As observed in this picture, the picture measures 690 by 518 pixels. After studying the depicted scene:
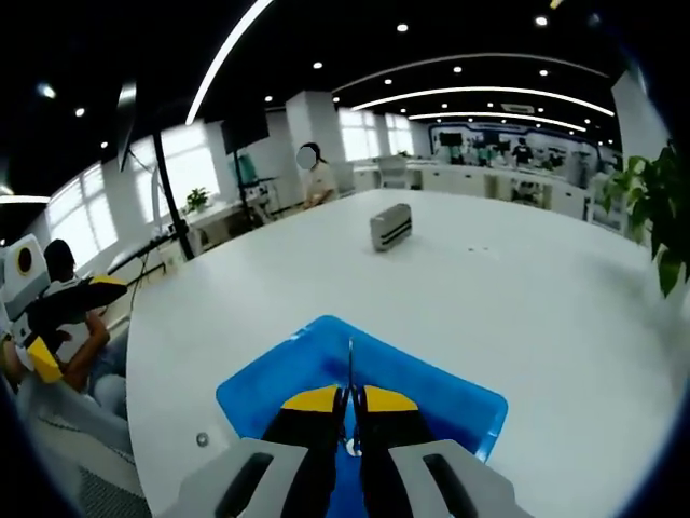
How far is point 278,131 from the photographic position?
151.01 inches

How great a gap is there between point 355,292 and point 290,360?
0.160 m

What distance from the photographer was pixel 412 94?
11.548 ft

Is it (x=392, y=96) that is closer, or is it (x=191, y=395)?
(x=191, y=395)

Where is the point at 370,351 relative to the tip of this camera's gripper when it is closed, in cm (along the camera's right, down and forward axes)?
(1.3, -0.5, 4.3)

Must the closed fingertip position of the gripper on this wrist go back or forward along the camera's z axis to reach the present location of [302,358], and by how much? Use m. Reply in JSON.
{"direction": "forward", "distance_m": 0.061}

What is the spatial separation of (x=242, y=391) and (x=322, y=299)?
0.186 meters

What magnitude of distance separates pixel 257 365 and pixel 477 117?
6.525 metres

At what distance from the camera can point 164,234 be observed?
1.866 ft

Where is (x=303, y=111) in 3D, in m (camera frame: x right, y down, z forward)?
(-0.779, -2.885, 3.149)

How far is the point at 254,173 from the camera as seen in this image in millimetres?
1562

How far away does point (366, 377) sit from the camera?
184 mm

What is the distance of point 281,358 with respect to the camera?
171mm

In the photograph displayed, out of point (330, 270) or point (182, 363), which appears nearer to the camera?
point (182, 363)

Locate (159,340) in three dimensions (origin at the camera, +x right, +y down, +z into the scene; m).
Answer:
(-0.311, 0.104, 0.268)

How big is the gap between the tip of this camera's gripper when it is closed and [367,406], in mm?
46

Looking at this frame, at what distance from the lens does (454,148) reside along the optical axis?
434.2cm

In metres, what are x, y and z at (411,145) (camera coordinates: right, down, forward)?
(1.813, -3.802, 5.586)

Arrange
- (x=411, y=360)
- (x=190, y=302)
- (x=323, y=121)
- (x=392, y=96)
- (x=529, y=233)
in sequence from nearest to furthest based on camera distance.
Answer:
(x=411, y=360) → (x=190, y=302) → (x=529, y=233) → (x=323, y=121) → (x=392, y=96)

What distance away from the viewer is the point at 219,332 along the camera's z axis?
27.5cm

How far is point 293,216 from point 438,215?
51.9cm

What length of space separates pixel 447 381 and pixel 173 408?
270 mm

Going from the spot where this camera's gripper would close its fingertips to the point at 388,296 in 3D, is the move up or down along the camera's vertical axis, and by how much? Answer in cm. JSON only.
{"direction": "up", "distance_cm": 3.6}

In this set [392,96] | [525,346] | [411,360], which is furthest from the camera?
[392,96]

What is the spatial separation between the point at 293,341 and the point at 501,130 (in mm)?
5904

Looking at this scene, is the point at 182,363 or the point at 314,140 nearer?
the point at 182,363

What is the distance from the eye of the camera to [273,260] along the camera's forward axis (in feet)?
1.540
